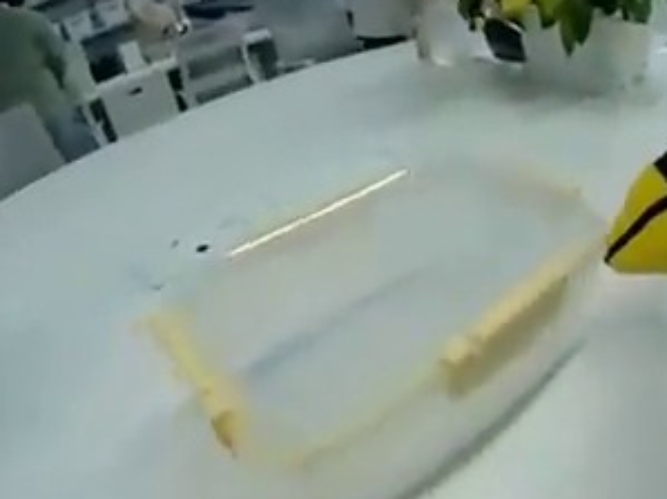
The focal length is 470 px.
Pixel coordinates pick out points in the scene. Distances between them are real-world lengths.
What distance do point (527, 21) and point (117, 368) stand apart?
2.162ft

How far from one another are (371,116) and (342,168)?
0.567 feet

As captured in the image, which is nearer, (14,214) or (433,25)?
(14,214)

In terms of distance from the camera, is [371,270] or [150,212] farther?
[150,212]

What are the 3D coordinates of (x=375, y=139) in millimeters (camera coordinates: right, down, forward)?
(48, -123, 512)

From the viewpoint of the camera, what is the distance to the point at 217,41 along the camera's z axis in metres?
2.814

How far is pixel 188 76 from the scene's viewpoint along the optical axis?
2.715 metres

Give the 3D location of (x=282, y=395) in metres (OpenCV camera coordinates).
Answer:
(-0.024, 0.070, 0.219)

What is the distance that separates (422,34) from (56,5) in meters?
5.089

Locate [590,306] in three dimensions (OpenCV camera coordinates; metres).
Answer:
(0.143, 0.028, 0.233)

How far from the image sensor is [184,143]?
2.222 ft

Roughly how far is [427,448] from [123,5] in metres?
5.719

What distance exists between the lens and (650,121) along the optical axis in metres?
0.468

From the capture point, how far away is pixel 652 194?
176 millimetres

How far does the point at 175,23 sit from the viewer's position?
3.842 metres

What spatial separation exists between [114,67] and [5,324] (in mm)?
5253

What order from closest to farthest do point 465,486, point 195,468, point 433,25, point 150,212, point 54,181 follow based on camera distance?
point 465,486
point 195,468
point 150,212
point 54,181
point 433,25

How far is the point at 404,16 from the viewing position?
1310 millimetres

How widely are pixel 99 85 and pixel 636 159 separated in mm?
3109

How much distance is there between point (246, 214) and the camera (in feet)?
1.318

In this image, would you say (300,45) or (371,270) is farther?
(300,45)

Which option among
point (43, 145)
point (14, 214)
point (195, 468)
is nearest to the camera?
point (195, 468)

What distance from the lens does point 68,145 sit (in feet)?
6.952
